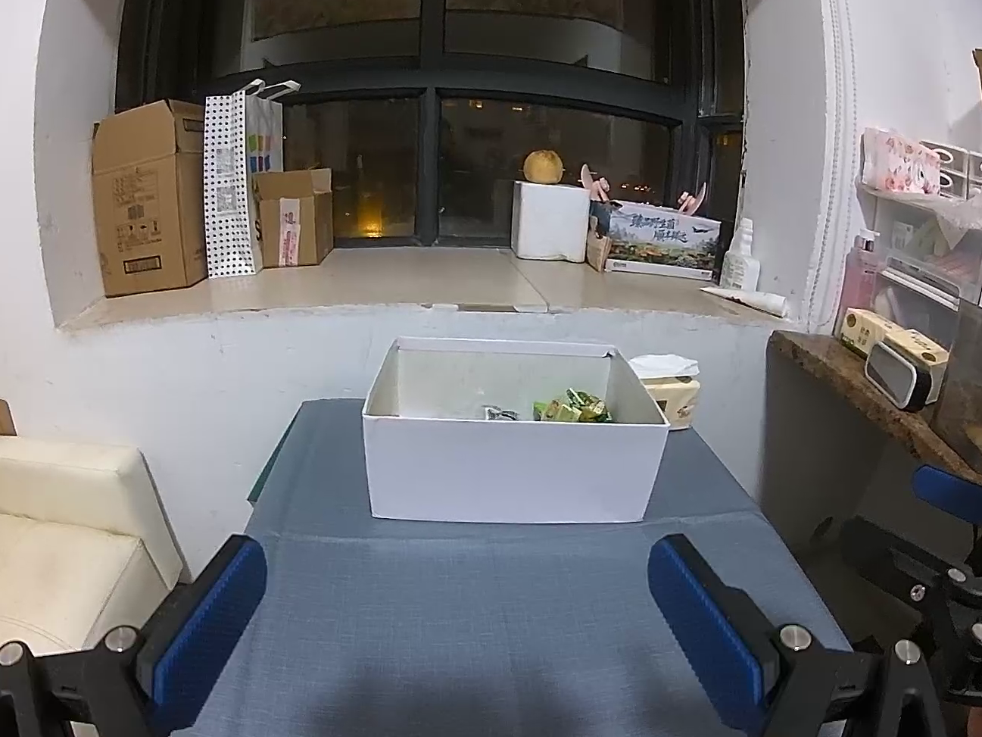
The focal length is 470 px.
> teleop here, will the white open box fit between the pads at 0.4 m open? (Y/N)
Y
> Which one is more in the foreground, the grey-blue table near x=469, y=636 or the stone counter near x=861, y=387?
the grey-blue table
